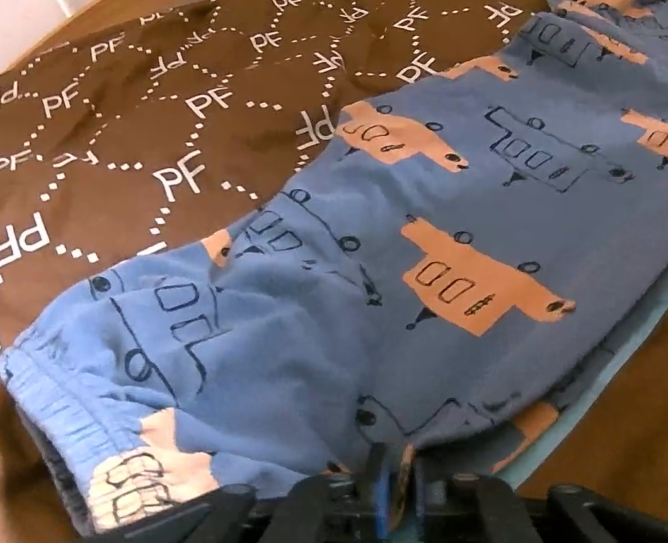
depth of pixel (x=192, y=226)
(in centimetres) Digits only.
24.5
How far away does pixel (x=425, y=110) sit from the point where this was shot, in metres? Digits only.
0.282
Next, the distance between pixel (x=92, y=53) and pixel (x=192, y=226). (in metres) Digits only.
0.235
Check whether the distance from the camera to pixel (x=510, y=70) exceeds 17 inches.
No
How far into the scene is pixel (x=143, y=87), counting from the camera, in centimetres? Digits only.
33.1
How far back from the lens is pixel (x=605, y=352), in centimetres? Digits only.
16.5
